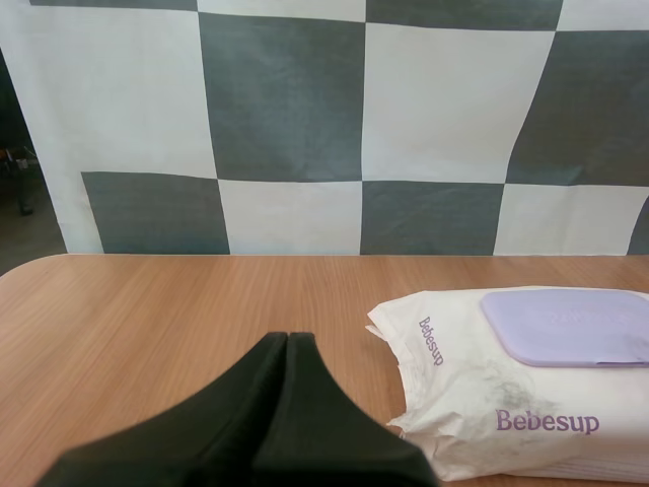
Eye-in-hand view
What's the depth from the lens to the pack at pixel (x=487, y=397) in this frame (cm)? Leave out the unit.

20.1

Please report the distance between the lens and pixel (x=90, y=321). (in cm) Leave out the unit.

35.5

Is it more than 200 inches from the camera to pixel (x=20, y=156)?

No.

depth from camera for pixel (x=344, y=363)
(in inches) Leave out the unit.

12.2

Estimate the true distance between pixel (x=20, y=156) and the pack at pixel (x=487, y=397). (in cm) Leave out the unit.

318.5

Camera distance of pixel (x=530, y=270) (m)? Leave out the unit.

0.428

